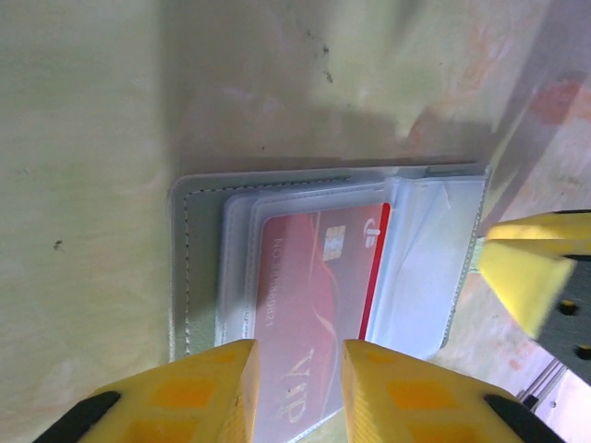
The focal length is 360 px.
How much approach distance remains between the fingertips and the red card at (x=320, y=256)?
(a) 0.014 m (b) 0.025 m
(b)

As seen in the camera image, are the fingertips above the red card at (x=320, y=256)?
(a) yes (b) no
(b)

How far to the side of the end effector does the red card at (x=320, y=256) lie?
Right: 0.006 m

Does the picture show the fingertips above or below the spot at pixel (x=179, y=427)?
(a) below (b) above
(b)

